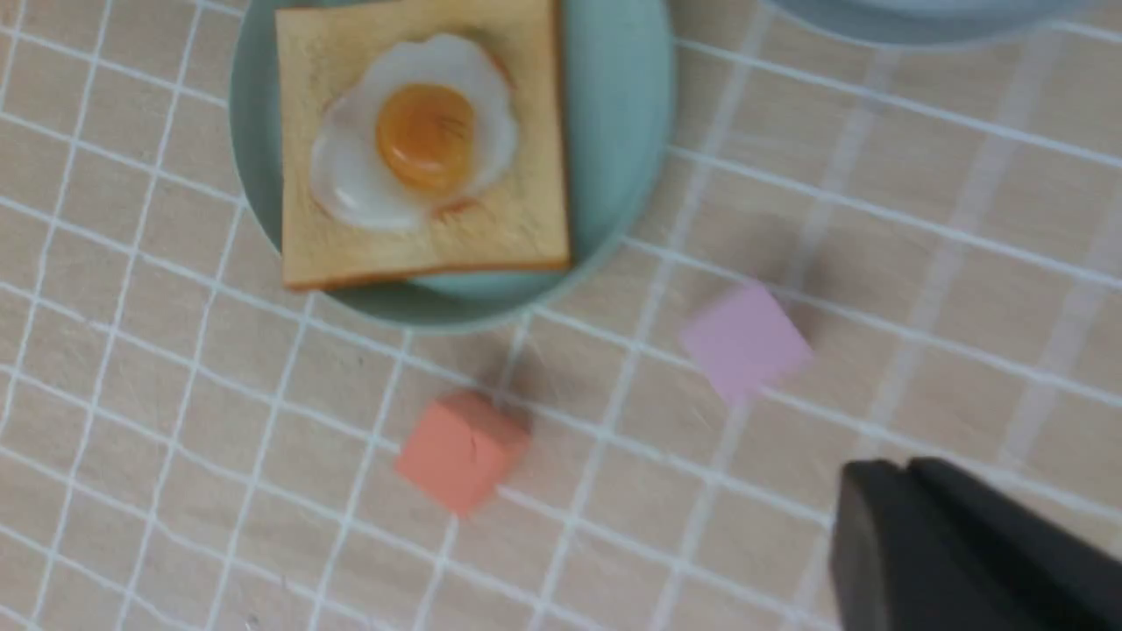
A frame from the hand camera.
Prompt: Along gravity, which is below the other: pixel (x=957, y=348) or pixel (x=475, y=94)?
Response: pixel (x=957, y=348)

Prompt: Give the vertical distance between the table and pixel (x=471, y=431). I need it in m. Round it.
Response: 0.03

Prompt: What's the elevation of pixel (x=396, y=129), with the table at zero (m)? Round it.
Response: 0.04

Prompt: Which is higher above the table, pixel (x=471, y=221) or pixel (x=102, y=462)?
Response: pixel (x=471, y=221)

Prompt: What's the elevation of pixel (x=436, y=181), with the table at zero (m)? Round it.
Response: 0.03

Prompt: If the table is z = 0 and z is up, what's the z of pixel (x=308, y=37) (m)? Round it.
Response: 0.03

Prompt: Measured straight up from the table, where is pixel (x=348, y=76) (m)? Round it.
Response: 0.03

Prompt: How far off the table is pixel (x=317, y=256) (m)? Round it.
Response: 0.04

